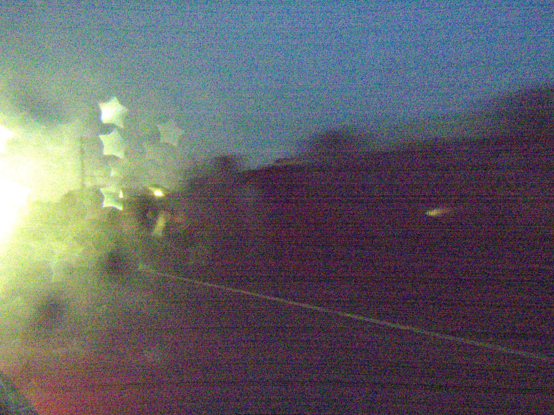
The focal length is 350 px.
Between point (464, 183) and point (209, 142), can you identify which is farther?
point (209, 142)

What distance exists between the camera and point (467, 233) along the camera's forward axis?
5.40 m

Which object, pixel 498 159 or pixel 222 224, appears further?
pixel 222 224

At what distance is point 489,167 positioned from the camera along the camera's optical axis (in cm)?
522

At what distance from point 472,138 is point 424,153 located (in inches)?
28.9

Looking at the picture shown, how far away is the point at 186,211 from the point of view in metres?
10.4

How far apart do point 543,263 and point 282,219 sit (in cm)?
468

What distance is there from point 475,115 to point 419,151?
95 centimetres

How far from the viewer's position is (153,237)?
35.5 ft

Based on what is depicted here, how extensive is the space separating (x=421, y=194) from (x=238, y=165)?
190 inches

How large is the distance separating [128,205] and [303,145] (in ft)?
31.1

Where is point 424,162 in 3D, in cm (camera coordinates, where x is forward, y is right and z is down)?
(585, 248, -73)

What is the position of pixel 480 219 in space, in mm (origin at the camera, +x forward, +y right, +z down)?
(5320, 3109, 183)

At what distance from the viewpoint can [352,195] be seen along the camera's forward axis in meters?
6.72

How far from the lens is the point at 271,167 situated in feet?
26.5

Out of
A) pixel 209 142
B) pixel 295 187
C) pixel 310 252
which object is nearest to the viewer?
pixel 310 252

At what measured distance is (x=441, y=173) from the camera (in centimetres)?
566

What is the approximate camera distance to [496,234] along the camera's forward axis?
17.0 feet

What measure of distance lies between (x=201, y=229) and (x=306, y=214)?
375 centimetres

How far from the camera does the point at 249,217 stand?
858 cm

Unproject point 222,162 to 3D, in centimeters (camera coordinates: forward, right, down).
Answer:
(928, -148, -119)

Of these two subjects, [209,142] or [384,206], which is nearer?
[384,206]

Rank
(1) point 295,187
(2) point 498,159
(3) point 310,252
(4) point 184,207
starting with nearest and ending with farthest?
(2) point 498,159 < (3) point 310,252 < (1) point 295,187 < (4) point 184,207
